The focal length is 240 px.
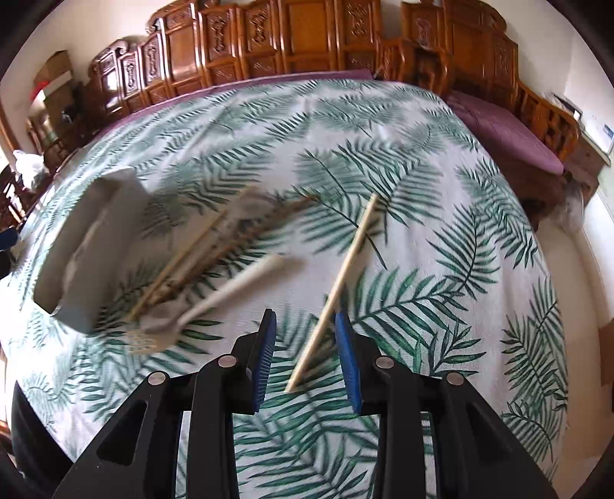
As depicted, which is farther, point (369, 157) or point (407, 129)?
point (407, 129)

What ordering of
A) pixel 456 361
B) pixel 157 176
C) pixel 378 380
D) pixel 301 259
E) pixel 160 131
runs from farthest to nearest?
pixel 160 131 > pixel 157 176 > pixel 301 259 > pixel 456 361 > pixel 378 380

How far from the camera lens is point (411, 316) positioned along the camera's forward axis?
0.160 metres

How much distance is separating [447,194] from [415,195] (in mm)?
43

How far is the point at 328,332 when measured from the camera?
160 millimetres

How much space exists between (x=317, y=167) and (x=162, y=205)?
19.8 cm

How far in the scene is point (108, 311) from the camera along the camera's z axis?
7.03 inches

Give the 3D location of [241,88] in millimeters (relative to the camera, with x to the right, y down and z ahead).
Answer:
(-167, -443, 482)

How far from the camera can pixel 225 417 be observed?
2.07 inches

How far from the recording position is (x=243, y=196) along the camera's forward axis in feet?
0.792

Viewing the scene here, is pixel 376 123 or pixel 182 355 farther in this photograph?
pixel 376 123

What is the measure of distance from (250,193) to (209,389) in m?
0.215

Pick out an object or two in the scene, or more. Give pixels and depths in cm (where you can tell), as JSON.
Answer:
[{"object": "tablecloth", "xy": [441, 237], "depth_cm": 19.5}, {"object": "tray", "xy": [88, 246]}]

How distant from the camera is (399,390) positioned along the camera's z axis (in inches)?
2.38

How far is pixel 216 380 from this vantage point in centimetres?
6.5

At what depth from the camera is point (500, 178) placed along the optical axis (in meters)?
0.241

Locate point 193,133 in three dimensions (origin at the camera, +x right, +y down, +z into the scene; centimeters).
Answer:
(-20.9, -23.5, 35.9)

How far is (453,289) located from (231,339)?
179 millimetres
